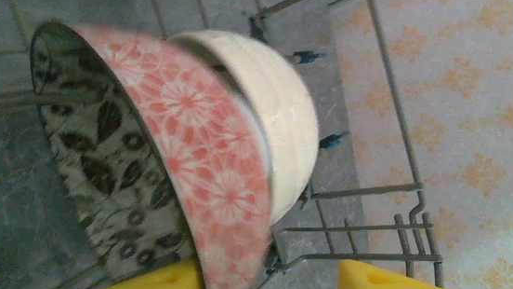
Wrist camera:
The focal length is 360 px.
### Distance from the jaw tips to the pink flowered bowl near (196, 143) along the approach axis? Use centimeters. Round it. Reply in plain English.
Measured along the approach axis, the fingertips are short of the pink flowered bowl near (196, 143) by 1cm.

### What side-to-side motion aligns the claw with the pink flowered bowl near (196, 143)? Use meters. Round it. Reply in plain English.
Compared with the fingertips, the pink flowered bowl near (196, 143) sits off to the side by 0.02m to the left.

